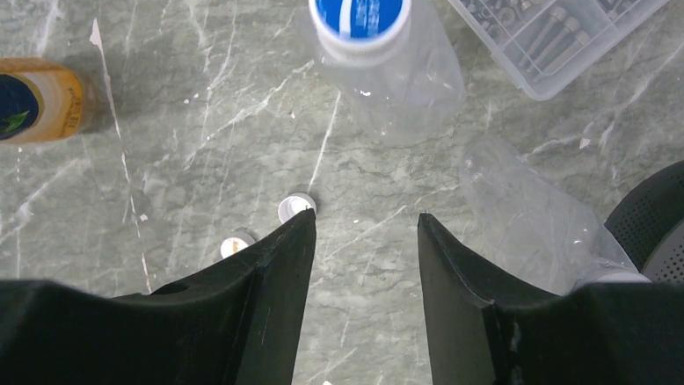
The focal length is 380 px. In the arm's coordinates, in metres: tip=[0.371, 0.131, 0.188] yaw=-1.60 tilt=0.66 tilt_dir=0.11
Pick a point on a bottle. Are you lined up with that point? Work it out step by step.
Bottle: at (402, 112)
Going straight down, the gripper lands at: (397, 148)
Error right in the picture ≈ 0.003 m
Error up in the picture ≈ 0.030 m
Picture right, in the arm's axes = (cos(yaw), sin(yaw)) = (cos(-1.60), sin(-1.60)) = (-0.029, -1.000)
Picture up, in the arm's axes = (-sin(yaw), cos(yaw)) = (1.000, -0.029)
Move = error right × picture right + error up × picture up = 0.003 × (-0.029, -1.000) + 0.030 × (1.000, -0.029) = (0.030, -0.004) m
Goal = tip + move = (0.371, 0.131) + (0.030, -0.004) = (0.401, 0.127) m
Distance to move = √(0.030² + (-0.004)²) = 0.030 m
Lined up (within 0.02 m)? 0.030 ≥ 0.02, so no
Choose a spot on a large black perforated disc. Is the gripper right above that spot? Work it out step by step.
Large black perforated disc: at (679, 189)
Going straight down, the gripper lands at: (397, 148)
Error right in the picture ≈ 0.209 m
Error up in the picture ≈ -0.023 m
Picture right, in the arm's axes = (cos(yaw), sin(yaw)) = (cos(-1.60), sin(-1.60)) = (-0.029, -1.000)
Picture up, in the arm's axes = (-sin(yaw), cos(yaw)) = (1.000, -0.029)
Move = error right × picture right + error up × picture up = 0.209 × (-0.029, -1.000) + (-0.023) × (1.000, -0.029) = (-0.029, -0.208) m
Goal = tip + move = (0.371, 0.131) + (-0.029, -0.208) = (0.342, -0.077) m
Distance to move = √((-0.029)² + (-0.208)²) = 0.210 m
Lined up (within 0.02 m)? 0.210 ≥ 0.02, so no
